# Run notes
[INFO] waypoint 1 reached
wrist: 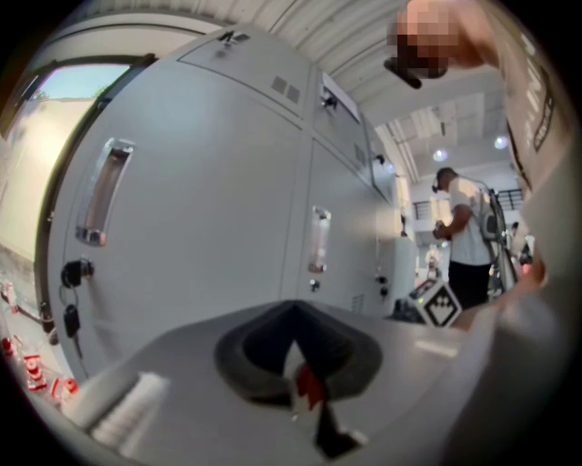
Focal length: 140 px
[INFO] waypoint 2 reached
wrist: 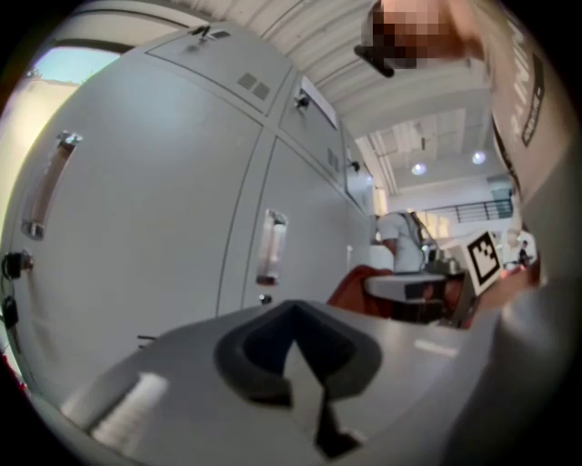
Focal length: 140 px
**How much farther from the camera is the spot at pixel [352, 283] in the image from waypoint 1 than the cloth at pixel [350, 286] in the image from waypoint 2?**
123 millimeters

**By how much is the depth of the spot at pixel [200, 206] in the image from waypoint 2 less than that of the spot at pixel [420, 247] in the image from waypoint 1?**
4412 millimeters

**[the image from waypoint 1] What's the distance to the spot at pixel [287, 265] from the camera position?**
188 millimeters

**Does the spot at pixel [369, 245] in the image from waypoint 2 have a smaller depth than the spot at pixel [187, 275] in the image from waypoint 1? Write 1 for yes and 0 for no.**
0

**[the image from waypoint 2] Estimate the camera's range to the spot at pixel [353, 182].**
496 millimeters

